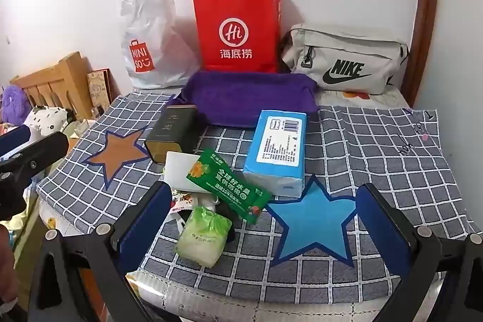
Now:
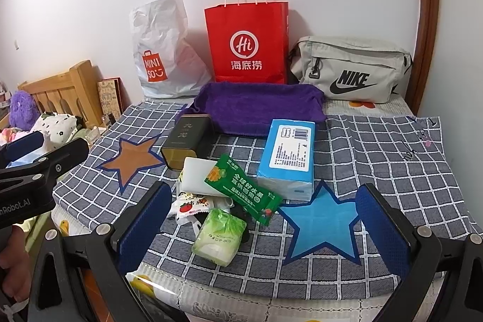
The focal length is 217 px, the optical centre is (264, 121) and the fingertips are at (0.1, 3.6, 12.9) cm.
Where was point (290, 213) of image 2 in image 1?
[278, 210]
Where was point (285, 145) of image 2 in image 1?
[273, 138]
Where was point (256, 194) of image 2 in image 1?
[242, 191]
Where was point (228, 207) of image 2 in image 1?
[213, 204]
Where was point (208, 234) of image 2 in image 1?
[191, 233]
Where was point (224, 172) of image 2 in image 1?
[207, 167]
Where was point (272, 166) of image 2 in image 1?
[260, 161]
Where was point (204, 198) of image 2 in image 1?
[188, 195]
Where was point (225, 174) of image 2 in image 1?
[208, 169]
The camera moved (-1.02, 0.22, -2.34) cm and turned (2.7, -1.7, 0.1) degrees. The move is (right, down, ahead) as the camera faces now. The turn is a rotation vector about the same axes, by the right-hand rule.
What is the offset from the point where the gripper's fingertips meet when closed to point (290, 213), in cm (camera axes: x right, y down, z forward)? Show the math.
Match in image 1: (278, 210)
Lens distortion: small
Without the rotation = (278, 210) rotated by (-2.7, 1.7, -0.1) degrees = (285, 222)
Parallax in y = 222 - 213 = 9 px, too small to triangulate
Depth ~ 32.6 cm
Right of the camera ~ 4.2 cm
Down from the camera ~ 14.9 cm
Offset = (right, down, depth) - fingertips = (4.2, 14.9, 32.6) - (0.1, 3.6, 12.9) = (4.1, 11.3, 19.7) cm
Between the fingers? no
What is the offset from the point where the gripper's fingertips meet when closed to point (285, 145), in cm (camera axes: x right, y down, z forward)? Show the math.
Match in image 1: (273, 138)
Lens distortion: small
Without the rotation = (273, 138) rotated by (-2.7, 1.7, -0.1) degrees = (280, 148)
Parallax in x = 280 - 285 = -5 px, too small to triangulate
Depth ~ 38.2 cm
Right of the camera ~ 3.7 cm
Down from the camera ~ 4.4 cm
Offset = (right, down, depth) - fingertips = (3.7, 4.4, 38.2) - (0.1, 3.6, 12.9) = (3.6, 0.8, 25.3) cm
Between the fingers? no
